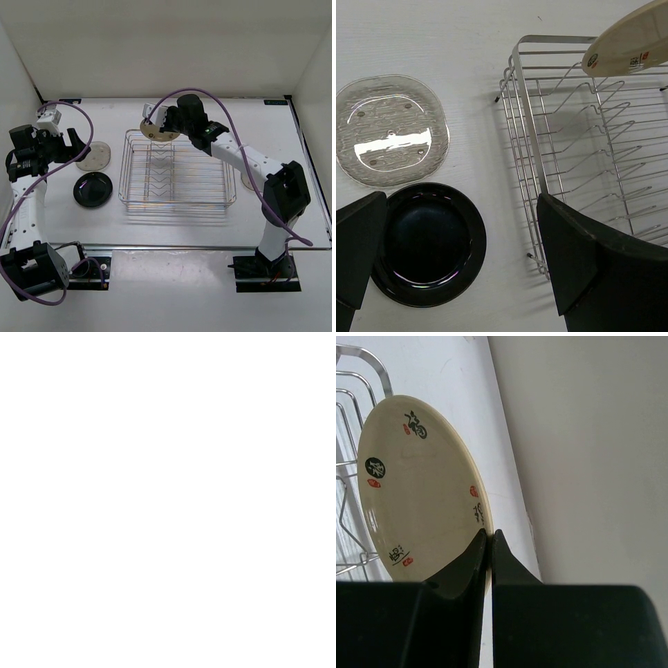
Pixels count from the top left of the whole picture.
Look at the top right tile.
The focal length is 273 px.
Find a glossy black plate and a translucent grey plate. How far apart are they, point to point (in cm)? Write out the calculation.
Glossy black plate: at (431, 242), depth ≈ 34.4 cm
Translucent grey plate: at (388, 130), depth ≈ 36.0 cm
Difference across the image ≈ 15.6 cm
Depth difference = 36.0 − 34.4 = 1.6 cm
Straight-line distance = √(difference across the image² + depth difference²) = √(15.6² + 1.6²) = 15.7 cm
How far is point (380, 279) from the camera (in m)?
0.316
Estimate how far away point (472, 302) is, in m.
0.356
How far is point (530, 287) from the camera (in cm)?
38.4
